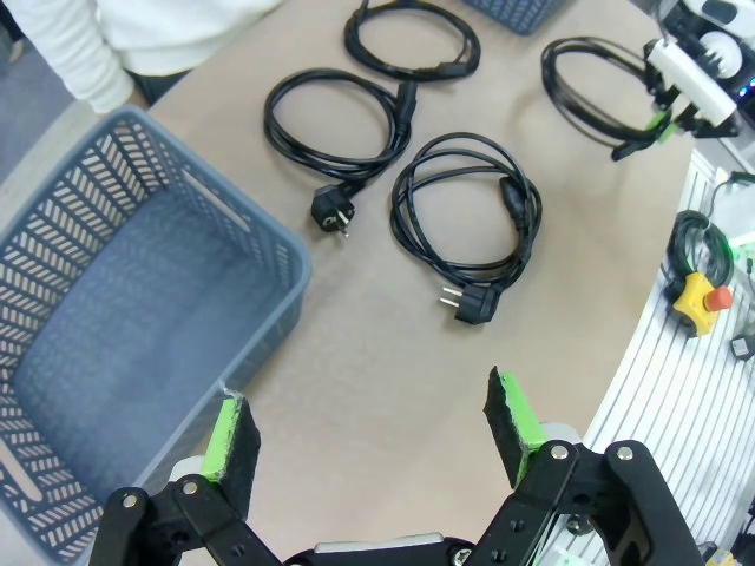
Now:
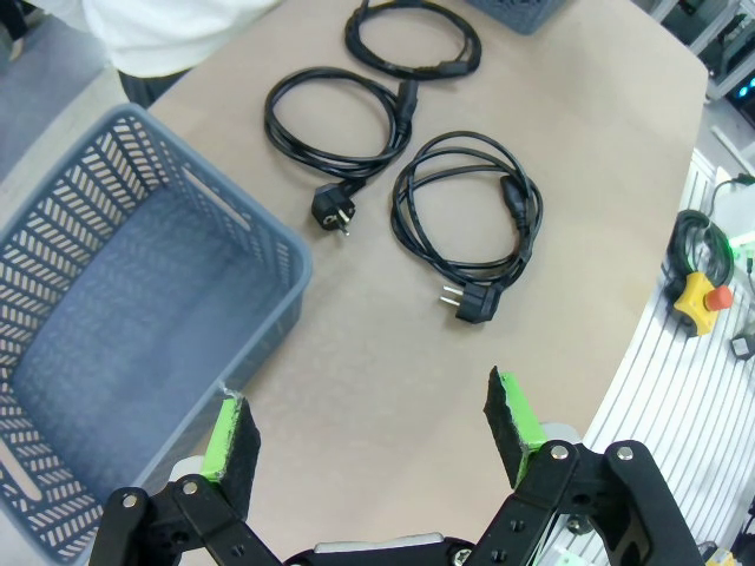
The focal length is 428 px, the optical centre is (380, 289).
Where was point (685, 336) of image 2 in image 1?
[685, 337]
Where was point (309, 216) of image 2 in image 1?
[309, 217]
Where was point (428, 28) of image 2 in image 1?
[428, 30]
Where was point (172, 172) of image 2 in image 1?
[172, 174]
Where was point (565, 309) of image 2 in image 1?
[564, 310]
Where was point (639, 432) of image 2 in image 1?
[639, 432]
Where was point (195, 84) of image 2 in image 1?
[195, 86]
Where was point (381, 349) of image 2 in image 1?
[381, 350]
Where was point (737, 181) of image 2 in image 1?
[736, 181]
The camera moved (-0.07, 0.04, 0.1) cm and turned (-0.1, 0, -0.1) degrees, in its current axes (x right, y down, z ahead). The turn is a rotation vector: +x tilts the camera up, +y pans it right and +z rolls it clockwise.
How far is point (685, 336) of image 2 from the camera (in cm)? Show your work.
Same point in image 1: (685, 337)
Lens distortion: too large to triangulate
Depth by eye ≈ 59.2 cm
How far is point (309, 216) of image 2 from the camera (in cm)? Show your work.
Same point in image 1: (309, 217)
Lens distortion: small
Without the rotation = (309, 217) rotated by (0.1, 0, 0.1) degrees = (309, 216)
Shift in x = 309 - 309 = 0 px, too small to triangulate
Depth by eye ≈ 40.8 cm
